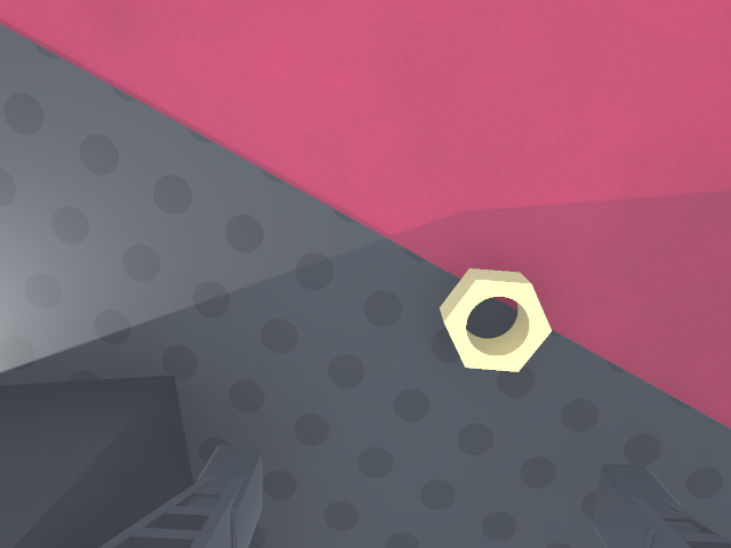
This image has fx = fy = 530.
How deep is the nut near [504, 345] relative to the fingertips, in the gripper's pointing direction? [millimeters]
roughly 12 millimeters

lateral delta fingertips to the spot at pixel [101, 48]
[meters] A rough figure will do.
left: 0.07 meters

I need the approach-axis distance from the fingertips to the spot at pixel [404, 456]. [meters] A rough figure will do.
roughly 0.02 meters

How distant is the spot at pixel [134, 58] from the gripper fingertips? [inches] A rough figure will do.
roughly 4 inches

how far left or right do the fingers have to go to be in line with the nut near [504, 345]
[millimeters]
right: 17 millimeters

